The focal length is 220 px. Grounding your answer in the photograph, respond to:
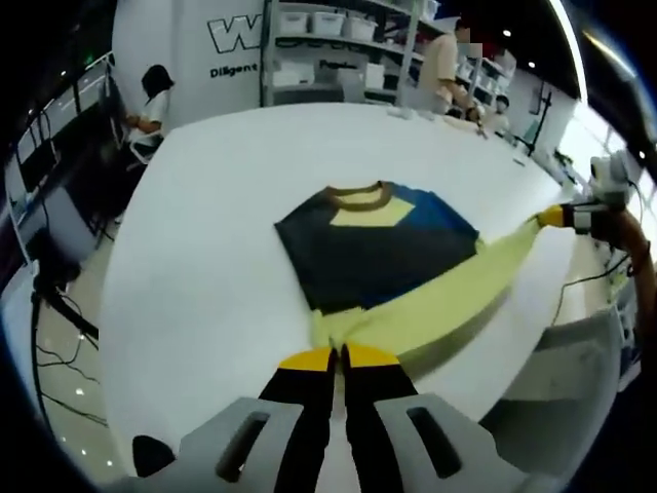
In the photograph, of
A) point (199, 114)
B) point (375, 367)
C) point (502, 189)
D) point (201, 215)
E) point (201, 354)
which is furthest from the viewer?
point (199, 114)

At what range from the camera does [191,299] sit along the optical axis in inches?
9.27

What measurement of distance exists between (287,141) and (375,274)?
0.468 m

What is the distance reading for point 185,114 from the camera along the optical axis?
166.8cm

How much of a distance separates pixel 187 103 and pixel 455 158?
2564 mm

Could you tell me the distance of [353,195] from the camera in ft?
1.293

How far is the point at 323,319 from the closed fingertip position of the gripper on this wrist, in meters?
0.119

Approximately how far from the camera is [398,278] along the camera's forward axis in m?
0.281

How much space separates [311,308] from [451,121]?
4.548 ft

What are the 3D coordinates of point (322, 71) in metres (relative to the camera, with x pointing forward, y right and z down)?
(2.052, -0.125, -2.153)

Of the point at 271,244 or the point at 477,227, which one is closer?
the point at 271,244

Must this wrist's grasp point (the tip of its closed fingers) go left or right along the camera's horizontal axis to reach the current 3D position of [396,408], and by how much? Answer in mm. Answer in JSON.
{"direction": "right", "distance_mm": 24}

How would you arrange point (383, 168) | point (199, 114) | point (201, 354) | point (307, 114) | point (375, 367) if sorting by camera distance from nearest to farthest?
point (375, 367) → point (201, 354) → point (383, 168) → point (307, 114) → point (199, 114)

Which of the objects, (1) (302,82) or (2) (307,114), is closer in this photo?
(2) (307,114)

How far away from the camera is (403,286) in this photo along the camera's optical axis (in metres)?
0.275

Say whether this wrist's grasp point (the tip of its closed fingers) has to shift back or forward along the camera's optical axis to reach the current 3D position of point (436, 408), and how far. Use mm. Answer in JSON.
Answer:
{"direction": "back", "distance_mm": 73}

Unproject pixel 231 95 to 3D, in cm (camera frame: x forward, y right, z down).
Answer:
(180.8, -113.3, -168.8)

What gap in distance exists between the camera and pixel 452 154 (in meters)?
0.657

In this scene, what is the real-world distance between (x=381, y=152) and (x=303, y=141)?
0.720 feet

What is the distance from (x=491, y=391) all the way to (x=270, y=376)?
277 mm

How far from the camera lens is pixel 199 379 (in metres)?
0.174

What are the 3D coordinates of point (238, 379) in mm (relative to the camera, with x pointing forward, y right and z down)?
(184, -100, 141)

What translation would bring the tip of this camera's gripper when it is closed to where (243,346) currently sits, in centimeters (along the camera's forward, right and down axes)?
(8.5, -9.6, 6.0)

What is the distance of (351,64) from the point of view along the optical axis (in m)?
2.090

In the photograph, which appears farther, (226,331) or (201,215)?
(201,215)

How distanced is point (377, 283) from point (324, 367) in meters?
0.193

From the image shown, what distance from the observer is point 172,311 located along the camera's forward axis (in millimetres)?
219
